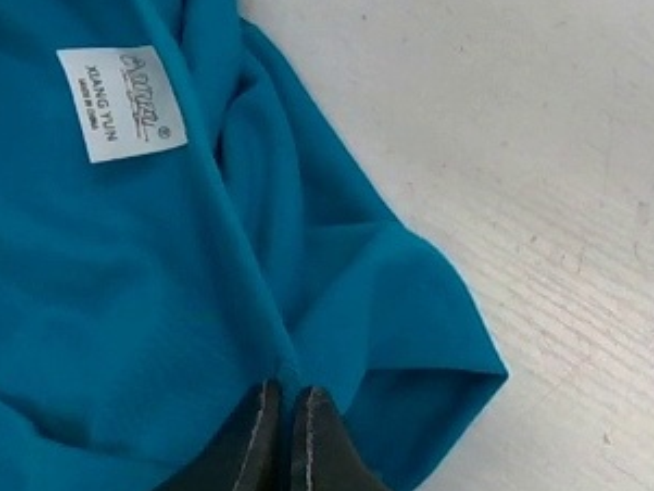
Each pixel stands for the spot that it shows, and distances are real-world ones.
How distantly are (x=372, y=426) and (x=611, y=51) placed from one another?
0.121 m

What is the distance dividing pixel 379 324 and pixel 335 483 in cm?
10.4

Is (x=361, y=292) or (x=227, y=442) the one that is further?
(x=361, y=292)

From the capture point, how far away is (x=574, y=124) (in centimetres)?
23.5

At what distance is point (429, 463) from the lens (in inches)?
8.52

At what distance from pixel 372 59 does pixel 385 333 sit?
87mm

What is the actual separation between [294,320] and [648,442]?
4.03 inches

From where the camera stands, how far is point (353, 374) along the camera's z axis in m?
0.187

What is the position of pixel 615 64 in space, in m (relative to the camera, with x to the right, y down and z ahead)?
(0.079, -0.049, 0.235)

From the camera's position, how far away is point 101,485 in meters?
0.171

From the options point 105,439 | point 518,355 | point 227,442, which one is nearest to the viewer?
point 227,442

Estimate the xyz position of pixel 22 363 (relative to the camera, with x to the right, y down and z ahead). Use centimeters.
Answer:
(-6.8, 2.7, 19.0)

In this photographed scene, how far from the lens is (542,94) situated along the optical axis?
23.8cm

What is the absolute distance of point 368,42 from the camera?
0.817ft

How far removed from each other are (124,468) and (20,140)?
0.081m

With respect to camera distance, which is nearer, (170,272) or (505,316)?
(170,272)

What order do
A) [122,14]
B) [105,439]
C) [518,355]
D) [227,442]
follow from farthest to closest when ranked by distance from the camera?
[518,355] > [122,14] > [105,439] > [227,442]

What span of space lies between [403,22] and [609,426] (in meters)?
0.126

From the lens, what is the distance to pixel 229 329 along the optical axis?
18.0cm

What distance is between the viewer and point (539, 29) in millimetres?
241

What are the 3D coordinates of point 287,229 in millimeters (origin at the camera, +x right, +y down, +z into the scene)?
(-10, -4, 210)

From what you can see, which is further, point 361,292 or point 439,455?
point 439,455

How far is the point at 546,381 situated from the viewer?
0.225 m
